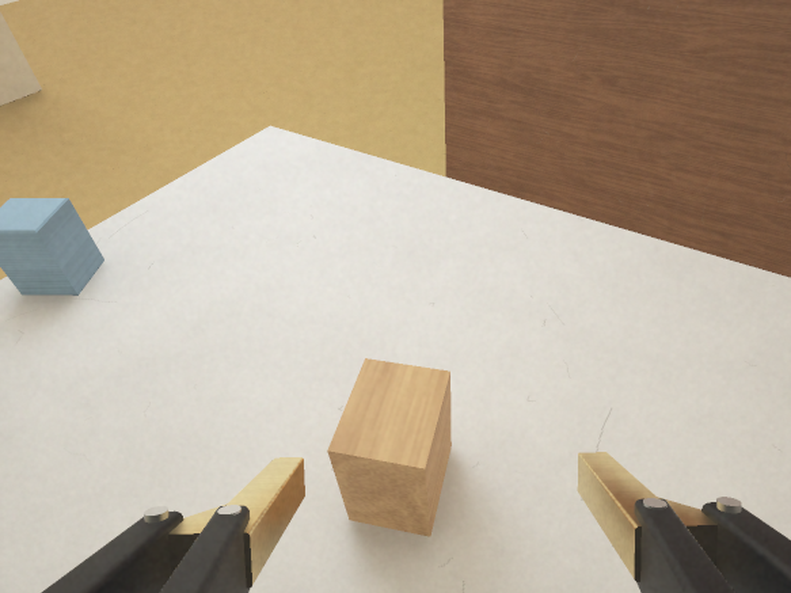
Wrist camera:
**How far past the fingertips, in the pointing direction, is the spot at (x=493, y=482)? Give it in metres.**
0.064 metres

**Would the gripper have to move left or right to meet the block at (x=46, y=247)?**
left

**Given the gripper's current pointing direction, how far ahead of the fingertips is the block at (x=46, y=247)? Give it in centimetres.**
13.6 centimetres

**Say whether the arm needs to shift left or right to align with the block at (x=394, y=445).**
left

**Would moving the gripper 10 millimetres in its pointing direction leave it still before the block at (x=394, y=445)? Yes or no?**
yes

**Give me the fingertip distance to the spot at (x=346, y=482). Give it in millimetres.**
49 millimetres

